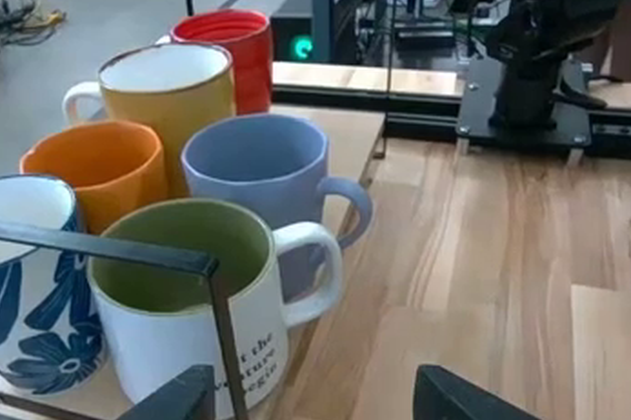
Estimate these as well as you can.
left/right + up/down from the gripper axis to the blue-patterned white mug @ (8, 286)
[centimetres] left 13.5 centimetres, then down 3.8 centimetres
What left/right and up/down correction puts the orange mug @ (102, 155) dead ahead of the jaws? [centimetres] left 12.3 centimetres, then up 0.6 centimetres
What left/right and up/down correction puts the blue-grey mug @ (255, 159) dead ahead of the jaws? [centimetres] left 2.1 centimetres, then up 0.5 centimetres
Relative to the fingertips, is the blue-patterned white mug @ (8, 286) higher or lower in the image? higher
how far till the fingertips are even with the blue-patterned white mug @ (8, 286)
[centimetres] 16.7 centimetres
